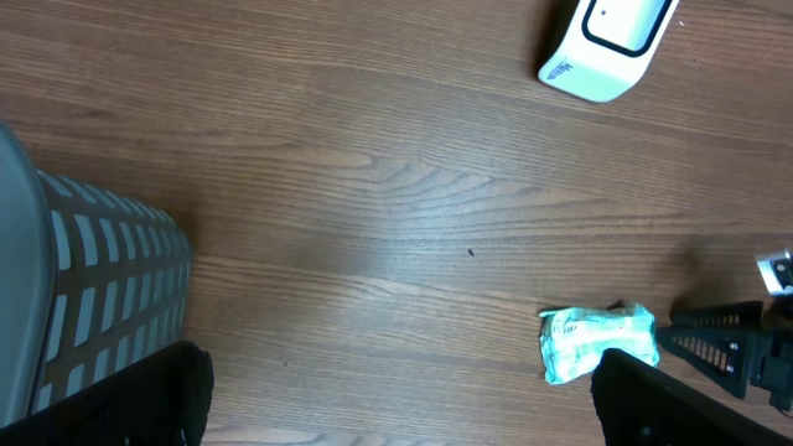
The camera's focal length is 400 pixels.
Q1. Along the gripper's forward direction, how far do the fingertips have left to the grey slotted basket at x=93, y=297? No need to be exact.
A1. Around 0.08 meters to go.

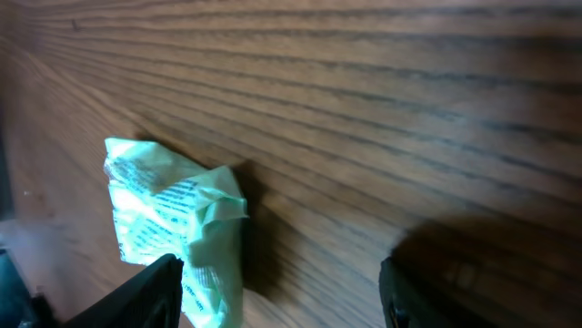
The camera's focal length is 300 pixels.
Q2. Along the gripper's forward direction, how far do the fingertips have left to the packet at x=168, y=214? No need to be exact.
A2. Around 0.03 meters to go.

